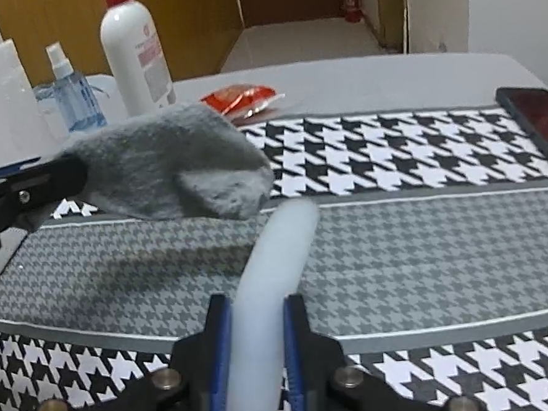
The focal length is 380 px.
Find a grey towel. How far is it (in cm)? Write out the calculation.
Pixel: (178, 162)
Edges: (86, 164), (268, 160)
Apparent size = √((268 − 86)² + (164 − 160)²) = 182 px
Physical size ≈ 9.2 cm
Distance from the camera = focal length × physical size ÷ apparent size = 380 × 9.2 ÷ 182 = 19.2 cm
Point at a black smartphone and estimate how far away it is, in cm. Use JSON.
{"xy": [544, 112], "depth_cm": 28.6}
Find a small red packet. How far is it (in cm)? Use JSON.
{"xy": [239, 100], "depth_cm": 36.8}
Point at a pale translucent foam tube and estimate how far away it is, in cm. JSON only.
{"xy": [280, 254], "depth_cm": 14.2}
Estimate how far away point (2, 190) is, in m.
0.124
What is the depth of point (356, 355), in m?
0.176
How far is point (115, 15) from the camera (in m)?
0.309
